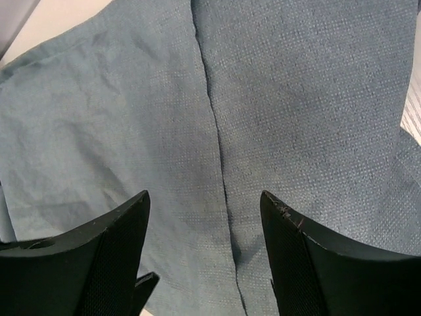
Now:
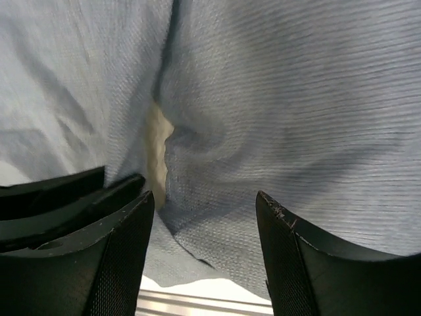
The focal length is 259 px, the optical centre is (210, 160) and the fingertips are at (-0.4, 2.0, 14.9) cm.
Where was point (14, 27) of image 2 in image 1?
[76, 129]
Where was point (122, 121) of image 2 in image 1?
[157, 187]
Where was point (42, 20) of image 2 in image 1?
[97, 122]
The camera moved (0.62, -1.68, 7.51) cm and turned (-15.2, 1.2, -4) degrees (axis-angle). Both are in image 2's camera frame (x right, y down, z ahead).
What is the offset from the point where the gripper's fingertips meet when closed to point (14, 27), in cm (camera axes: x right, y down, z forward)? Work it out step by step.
Same point in image 1: (76, 129)
Lens distortion: small
Without the rotation = (76, 129) rotated by (15.2, -1.2, 4) degrees = (64, 44)
Disparity in x = 64 - 14 = 50 px
Pixels from centre = 64 - 210 = -146 px
Depth = (focal length · move right - pixels from centre · move ahead) / disparity = (259 · 0.62 - (-146) · 7.51) / 50 = (160.58 - (-1096.46)) / 50 = 1257.04 / 50 = 25.1 cm
Right of the camera ≈ -19.2 cm
Down from the camera ≈ -12.9 cm
From the fingertips = (right, down, depth) - fingertips = (-19.2, -12.9, 25.1) - (-0.4, 2.0, 14.9) = (-18.8, -14.9, 10.2) cm
Is that point where the fingertips would close? no
